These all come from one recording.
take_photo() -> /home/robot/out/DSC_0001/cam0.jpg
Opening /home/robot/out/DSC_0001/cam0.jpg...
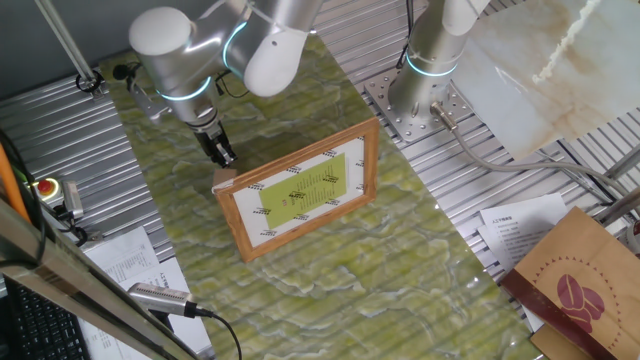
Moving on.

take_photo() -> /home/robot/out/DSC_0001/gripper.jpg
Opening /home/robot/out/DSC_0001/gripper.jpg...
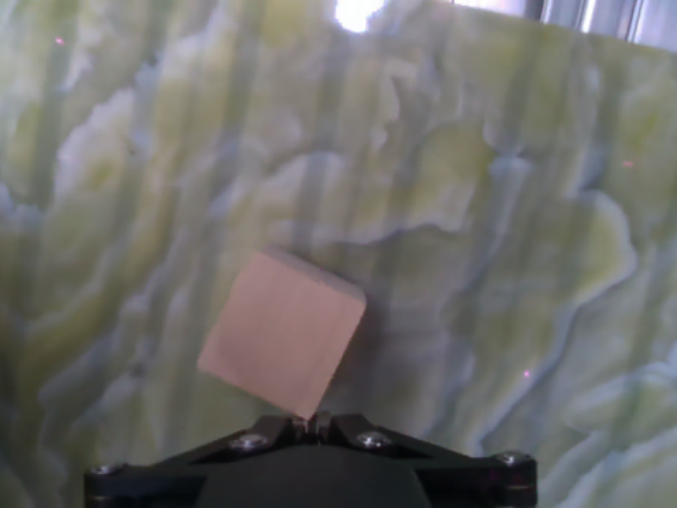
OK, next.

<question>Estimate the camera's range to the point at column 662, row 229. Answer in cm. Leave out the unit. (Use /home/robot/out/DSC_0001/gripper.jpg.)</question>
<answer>28.5</answer>
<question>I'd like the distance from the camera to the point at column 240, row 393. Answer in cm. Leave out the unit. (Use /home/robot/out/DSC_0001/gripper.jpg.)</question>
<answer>29.2</answer>
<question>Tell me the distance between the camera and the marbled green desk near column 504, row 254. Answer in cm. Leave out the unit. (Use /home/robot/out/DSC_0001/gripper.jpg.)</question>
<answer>28.6</answer>
